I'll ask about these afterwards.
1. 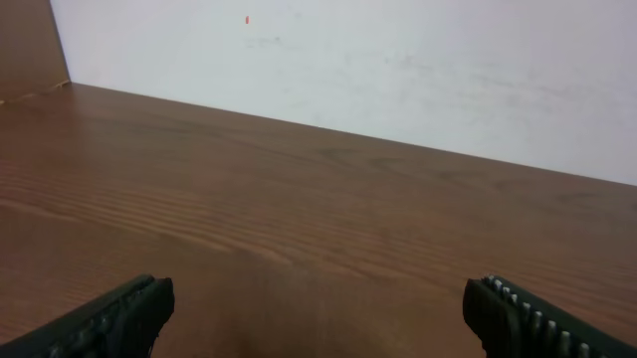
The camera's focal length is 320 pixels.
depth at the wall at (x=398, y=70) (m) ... 0.550
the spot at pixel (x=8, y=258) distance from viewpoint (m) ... 0.280
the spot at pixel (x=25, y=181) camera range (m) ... 0.368
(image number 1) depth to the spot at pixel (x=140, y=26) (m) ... 0.561
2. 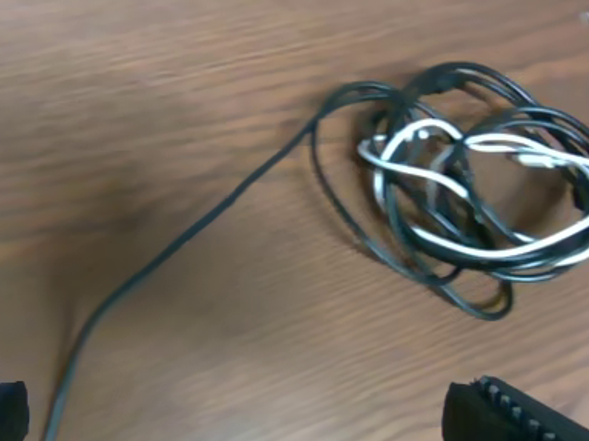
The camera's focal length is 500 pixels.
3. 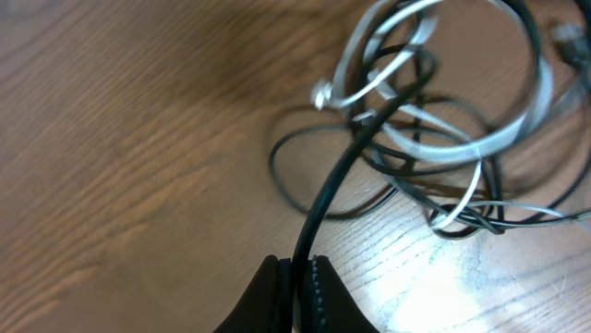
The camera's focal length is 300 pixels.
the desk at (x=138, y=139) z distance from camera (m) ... 0.287
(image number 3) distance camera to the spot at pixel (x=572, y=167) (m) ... 0.242
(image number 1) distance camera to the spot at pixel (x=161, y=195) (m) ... 0.383
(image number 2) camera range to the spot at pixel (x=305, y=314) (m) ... 0.276
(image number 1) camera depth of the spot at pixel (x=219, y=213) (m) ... 0.370
